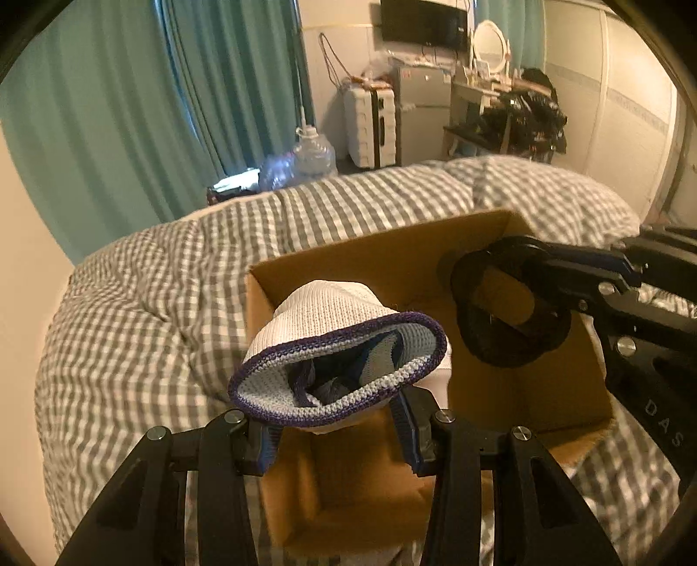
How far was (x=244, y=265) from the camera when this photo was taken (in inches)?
12.29

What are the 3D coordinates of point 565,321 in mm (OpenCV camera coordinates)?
(146, 15, 128)

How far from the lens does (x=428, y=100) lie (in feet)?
4.16

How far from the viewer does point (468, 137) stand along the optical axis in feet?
3.95

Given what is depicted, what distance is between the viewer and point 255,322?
167 millimetres

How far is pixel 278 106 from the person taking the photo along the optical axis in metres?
1.50

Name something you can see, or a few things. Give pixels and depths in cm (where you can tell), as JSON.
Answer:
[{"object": "grey-and-white checked duvet", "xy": [144, 314], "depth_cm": 27.8}, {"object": "open cardboard box", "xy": [392, 252], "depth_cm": 19.6}, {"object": "round mirror", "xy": [489, 44]}, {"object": "large water jug", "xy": [312, 152]}, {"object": "small grey fridge", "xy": [420, 113], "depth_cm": 134.4}, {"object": "purple cuff", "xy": [340, 348]}]

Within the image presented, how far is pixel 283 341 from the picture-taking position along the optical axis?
8.1 centimetres

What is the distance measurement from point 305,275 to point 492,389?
198 mm

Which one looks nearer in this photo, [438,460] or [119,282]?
[438,460]

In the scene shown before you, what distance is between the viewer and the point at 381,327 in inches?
3.17

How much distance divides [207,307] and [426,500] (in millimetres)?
289

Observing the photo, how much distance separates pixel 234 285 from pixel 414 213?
0.779 ft

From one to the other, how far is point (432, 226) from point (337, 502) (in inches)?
9.32

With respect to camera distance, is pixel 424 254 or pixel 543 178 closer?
pixel 424 254

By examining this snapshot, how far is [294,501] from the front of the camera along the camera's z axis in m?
0.14

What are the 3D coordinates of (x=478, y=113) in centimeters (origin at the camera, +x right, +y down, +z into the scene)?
(82.7, -110.4, 115.9)

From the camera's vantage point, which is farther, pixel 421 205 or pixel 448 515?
pixel 421 205
